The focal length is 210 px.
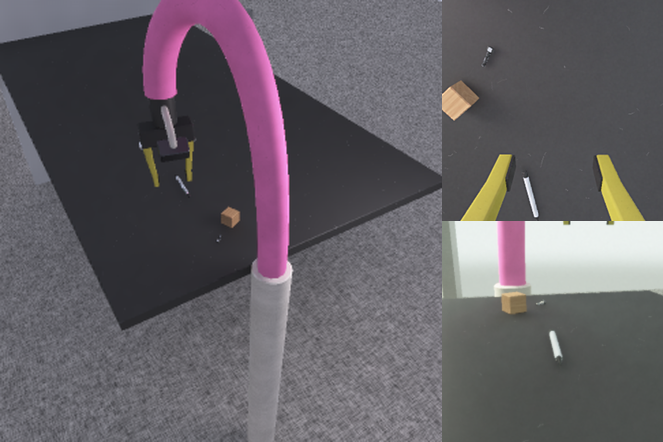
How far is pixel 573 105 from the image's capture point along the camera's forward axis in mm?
305

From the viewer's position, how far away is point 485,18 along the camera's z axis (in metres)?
0.27

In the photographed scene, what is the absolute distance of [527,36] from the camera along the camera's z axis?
272 millimetres

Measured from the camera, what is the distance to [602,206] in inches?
14.86

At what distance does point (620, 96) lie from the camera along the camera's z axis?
0.30m

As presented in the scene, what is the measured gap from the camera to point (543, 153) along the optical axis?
0.34 meters

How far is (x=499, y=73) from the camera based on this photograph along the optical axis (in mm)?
291

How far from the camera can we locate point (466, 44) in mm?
278
